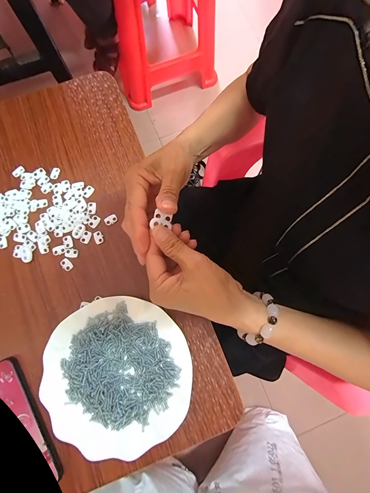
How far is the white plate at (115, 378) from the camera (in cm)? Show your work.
Edge pixels: (115, 295), (115, 459)
Actual span ≈ 21.2 cm
Span in the image = 459 − 295 = 164 px
Focal length ≈ 230 px
Depth = focal length × actual span ÷ span in the image = 230 × 21.2 ÷ 164 = 29.7 cm
